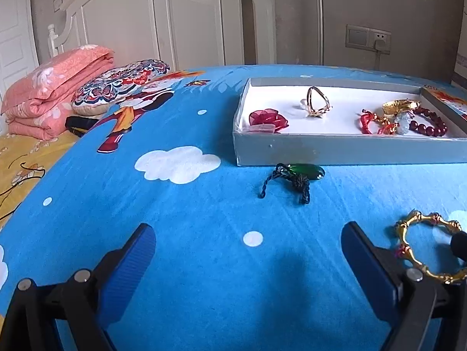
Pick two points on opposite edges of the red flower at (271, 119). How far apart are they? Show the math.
Actual size ≈ 4.1 cm
Edges: (250, 113), (288, 124)
Size in the image = √((288 - 250)² + (124 - 113)²) = 40 px
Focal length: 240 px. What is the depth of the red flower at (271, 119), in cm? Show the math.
Depth = focal length × actual size / size in the image = 240 × 4.1 / 40 = 24.6 cm
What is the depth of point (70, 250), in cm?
13.6
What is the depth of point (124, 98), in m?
0.411
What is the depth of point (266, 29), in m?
0.756
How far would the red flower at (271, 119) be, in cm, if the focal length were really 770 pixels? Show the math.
Depth = focal length × actual size / size in the image = 770 × 4.1 / 40 = 78.9 cm
